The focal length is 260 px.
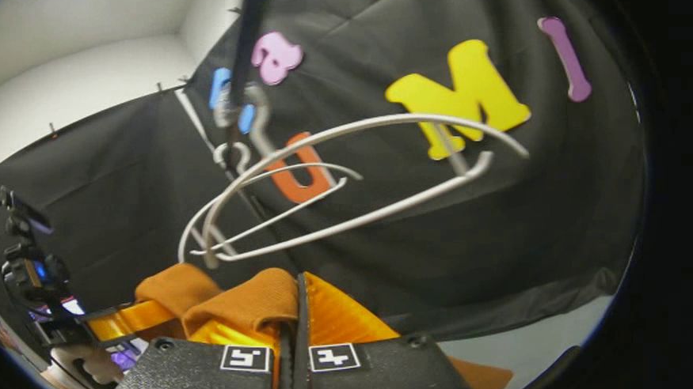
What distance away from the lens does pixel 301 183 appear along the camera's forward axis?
100.4 cm

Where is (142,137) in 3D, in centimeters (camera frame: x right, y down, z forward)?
(-97.7, -30.7, 89.9)

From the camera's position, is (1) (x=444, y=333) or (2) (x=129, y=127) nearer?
(2) (x=129, y=127)

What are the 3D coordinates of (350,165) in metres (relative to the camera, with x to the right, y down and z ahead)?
(0.015, -0.111, 0.864)

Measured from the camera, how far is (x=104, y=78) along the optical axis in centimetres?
93.1

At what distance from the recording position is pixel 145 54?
3.752 ft

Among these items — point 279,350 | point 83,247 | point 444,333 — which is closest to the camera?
point 279,350

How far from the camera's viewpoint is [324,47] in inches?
26.34

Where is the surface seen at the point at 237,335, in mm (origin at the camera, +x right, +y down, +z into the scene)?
(-39, 66, 79)

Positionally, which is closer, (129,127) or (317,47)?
(317,47)

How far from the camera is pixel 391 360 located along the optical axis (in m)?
0.064

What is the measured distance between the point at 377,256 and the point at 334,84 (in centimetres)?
75.5

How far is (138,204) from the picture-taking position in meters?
0.887

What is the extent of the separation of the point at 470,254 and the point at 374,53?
2.666 ft

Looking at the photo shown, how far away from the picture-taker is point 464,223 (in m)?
0.770

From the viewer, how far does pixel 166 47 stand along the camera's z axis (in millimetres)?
1262

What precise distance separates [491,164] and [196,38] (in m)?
1.998

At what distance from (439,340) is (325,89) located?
1.472 metres

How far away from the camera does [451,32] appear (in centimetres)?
48.7

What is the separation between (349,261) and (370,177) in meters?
0.478

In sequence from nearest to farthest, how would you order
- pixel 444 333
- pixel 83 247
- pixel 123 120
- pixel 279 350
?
pixel 279 350 < pixel 83 247 < pixel 123 120 < pixel 444 333

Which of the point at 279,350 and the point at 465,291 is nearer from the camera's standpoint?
the point at 279,350

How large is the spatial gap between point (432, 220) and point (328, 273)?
2.129ft
